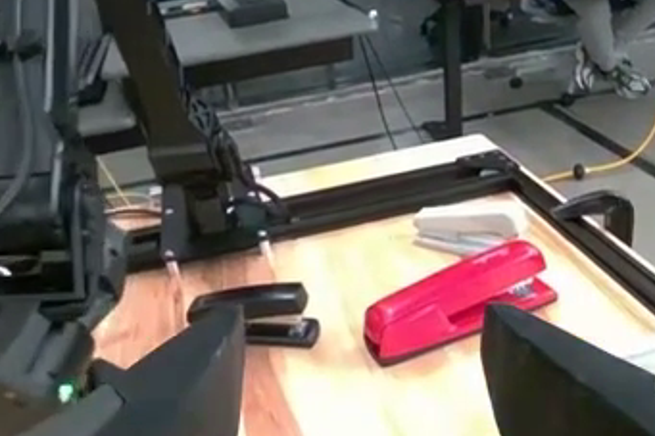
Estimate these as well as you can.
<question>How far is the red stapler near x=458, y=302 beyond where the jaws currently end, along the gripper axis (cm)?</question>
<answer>37.2cm</answer>
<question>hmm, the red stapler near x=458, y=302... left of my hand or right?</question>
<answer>right</answer>
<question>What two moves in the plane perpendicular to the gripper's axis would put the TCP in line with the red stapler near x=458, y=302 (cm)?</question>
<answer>right 11.2cm, then down 19.2cm</answer>
